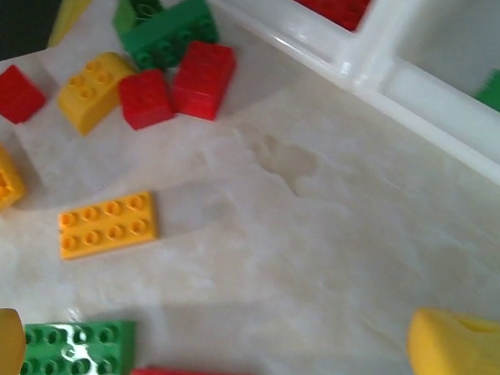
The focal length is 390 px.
Looking at this photo, which direction (right or left) should the gripper shift to line up with the green block seen at <65, 351>?
=> left
With respect to the picture, does the green block seen at <65, 351> head down or up to reach the yellow studded lego seen at <125, 221>?
=> up
jaws left of the yellow studded lego seen at <125, 221>? Yes or no?
=> no
